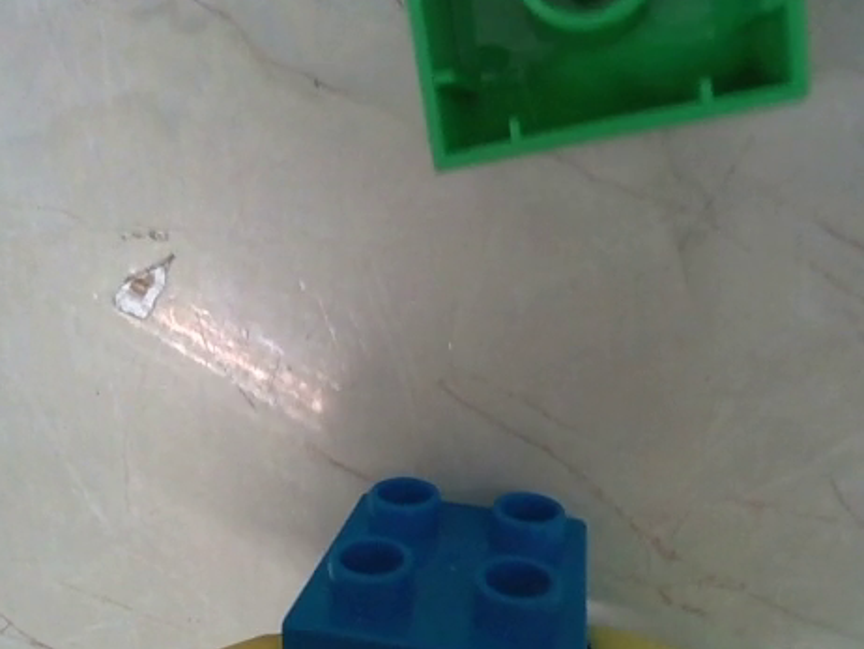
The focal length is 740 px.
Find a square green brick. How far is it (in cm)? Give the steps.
Pixel: (552, 12)
Endpoints: (415, 55), (804, 34)
Apparent span = √((804 - 415)² + (55 - 34)²) = 390 px
True span ≈ 3.1 cm
Depth = focal length × true span / apparent span = 740 × 3.1 / 390 = 5.9 cm
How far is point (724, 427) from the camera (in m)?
0.092
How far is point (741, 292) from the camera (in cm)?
8.7
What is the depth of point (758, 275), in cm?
8.6
